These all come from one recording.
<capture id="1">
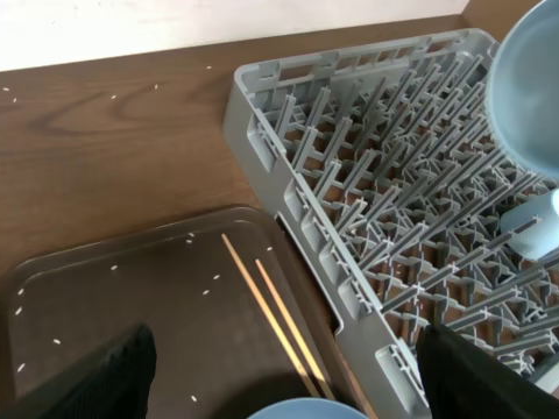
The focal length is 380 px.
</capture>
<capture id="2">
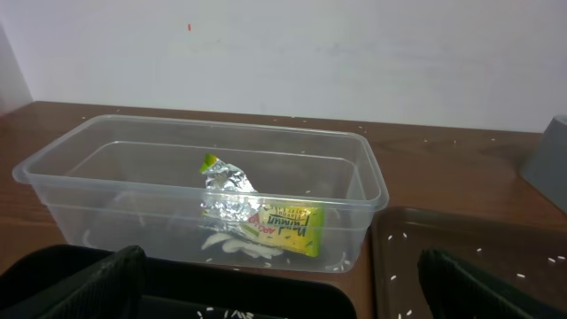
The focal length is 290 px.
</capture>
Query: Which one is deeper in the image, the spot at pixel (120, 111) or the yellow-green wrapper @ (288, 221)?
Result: The spot at pixel (120, 111) is deeper.
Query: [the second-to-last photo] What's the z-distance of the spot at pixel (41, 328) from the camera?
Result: Around 35.8 centimeters.
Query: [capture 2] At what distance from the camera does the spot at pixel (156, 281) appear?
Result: About 24.1 centimeters from the camera.
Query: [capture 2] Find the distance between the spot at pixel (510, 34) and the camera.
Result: About 52.0 centimeters from the camera.
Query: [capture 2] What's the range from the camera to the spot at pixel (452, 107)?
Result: It's roughly 59.4 centimeters from the lens.
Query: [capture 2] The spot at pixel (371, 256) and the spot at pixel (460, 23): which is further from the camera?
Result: The spot at pixel (460, 23), I'd say.
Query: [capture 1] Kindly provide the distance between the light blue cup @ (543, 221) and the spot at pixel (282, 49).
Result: Estimated: 47.4 centimeters.
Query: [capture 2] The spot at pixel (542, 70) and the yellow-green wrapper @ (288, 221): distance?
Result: About 62.2 centimeters apart.
